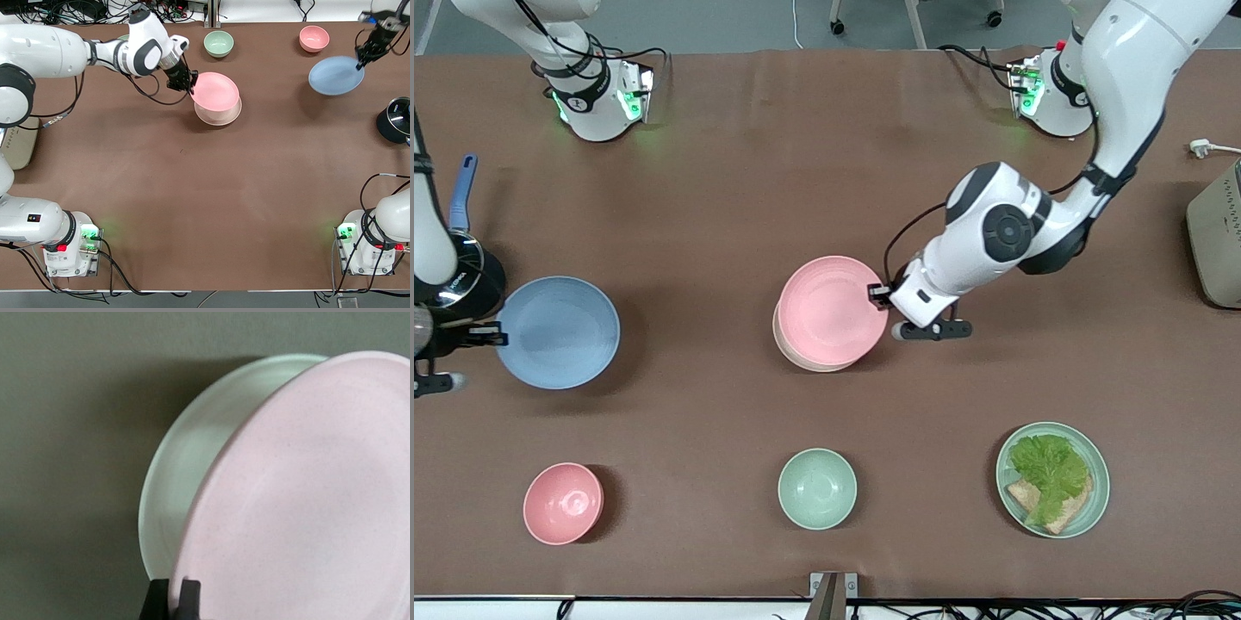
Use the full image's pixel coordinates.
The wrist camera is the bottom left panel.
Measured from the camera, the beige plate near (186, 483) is 23.4cm away.
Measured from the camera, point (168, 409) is 24.3cm away.
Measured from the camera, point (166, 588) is 15.2cm away.
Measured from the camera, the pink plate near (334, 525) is 19.7cm away.
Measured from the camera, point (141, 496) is 23.1cm away.
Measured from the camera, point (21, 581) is 24.2cm away.
